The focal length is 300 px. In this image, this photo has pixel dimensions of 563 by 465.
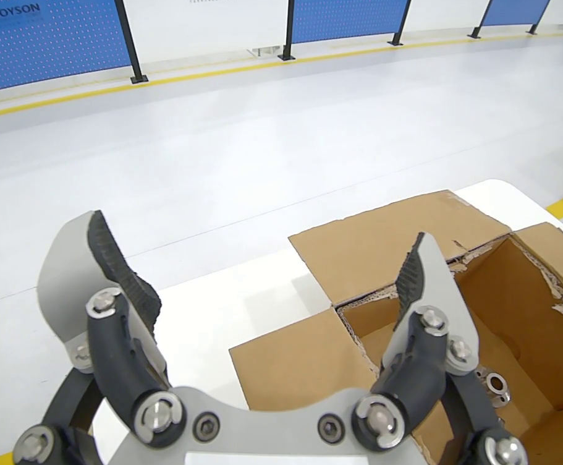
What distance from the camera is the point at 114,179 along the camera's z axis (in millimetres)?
1568

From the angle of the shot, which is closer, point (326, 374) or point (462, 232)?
point (326, 374)

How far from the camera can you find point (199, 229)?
1.394 metres

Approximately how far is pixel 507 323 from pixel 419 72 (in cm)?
306.3

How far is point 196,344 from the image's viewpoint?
452mm

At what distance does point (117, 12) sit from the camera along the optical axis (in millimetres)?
1938

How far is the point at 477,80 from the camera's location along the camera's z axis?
2831 millimetres

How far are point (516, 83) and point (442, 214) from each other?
139.83 inches

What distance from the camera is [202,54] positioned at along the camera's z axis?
2.434 metres

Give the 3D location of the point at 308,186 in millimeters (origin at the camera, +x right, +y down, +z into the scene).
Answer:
(148, -256, 1650)

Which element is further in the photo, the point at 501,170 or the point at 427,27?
the point at 427,27

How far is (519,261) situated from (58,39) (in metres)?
2.803

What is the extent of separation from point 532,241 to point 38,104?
114.91 inches

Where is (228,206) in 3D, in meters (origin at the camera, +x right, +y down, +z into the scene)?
(-0.273, -0.135, 1.507)

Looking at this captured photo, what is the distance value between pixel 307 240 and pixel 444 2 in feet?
13.727

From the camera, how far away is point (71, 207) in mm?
1424

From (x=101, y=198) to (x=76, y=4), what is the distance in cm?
149.9

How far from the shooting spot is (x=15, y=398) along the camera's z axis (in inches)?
35.71

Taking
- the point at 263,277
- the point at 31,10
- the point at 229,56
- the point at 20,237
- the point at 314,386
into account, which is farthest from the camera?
the point at 229,56

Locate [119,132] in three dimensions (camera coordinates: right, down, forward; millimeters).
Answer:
(-1078, -668, 1862)

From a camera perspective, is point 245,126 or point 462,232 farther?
point 245,126

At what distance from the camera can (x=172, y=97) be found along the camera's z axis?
2.186m

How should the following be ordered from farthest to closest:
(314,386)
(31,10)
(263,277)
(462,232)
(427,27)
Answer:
(427,27) > (31,10) > (263,277) > (462,232) > (314,386)
